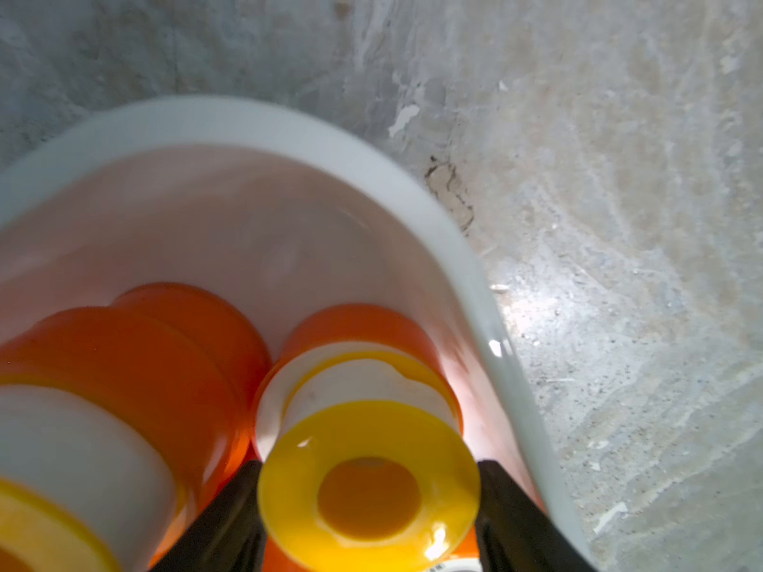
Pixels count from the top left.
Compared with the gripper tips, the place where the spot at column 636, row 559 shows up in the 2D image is lower.
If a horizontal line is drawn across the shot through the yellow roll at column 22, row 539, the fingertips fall above it.
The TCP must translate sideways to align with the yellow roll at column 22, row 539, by 6 centimeters to the left.
